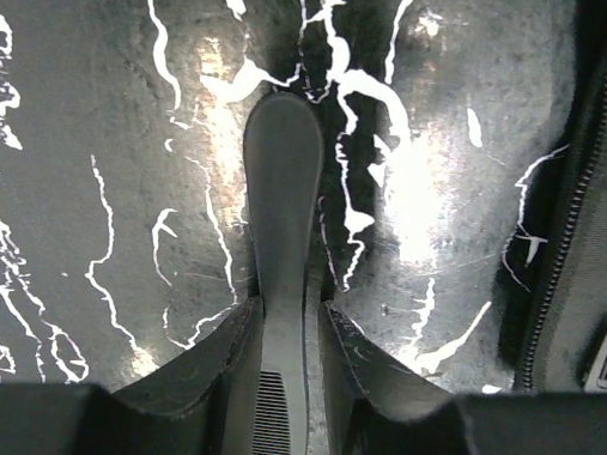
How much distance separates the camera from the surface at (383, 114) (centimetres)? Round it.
About 12 cm.
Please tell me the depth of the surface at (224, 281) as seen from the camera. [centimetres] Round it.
About 15 cm.
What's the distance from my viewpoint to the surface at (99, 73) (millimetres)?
About 121 mm.
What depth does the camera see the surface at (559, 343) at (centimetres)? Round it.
About 13 cm.
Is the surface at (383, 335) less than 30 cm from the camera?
Yes.
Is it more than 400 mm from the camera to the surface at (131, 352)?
No.
